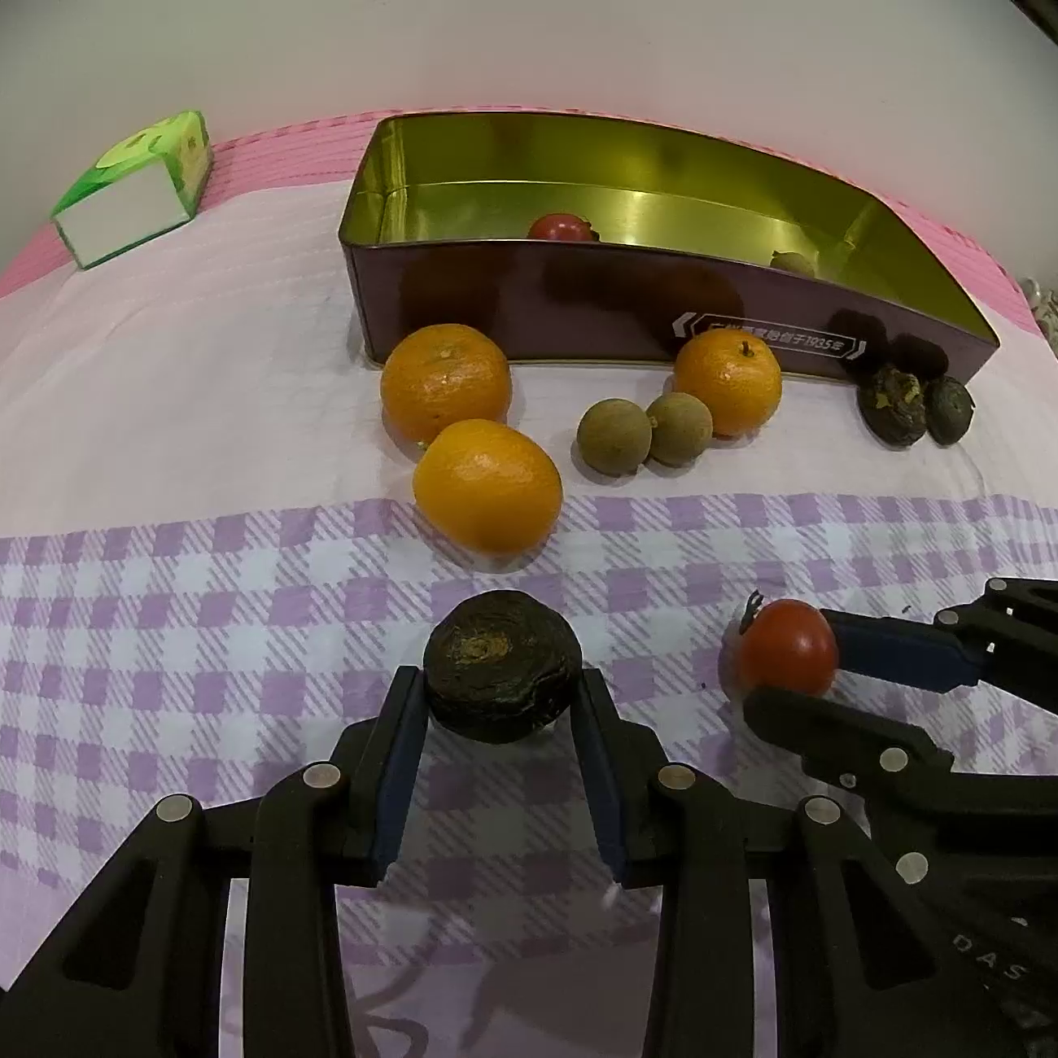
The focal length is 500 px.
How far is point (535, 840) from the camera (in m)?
0.118
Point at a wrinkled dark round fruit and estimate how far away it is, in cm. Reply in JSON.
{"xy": [503, 676], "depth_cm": 10.8}
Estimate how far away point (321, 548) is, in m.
0.148
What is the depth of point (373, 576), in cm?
14.5
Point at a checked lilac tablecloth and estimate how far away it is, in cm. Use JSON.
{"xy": [88, 652], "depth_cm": 12.9}
